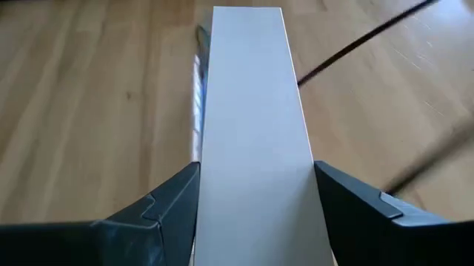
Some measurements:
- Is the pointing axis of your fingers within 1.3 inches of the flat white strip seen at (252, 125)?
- yes
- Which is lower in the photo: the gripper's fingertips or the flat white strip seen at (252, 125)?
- the gripper's fingertips
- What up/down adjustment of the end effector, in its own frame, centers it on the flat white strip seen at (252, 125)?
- up 0.8 inches
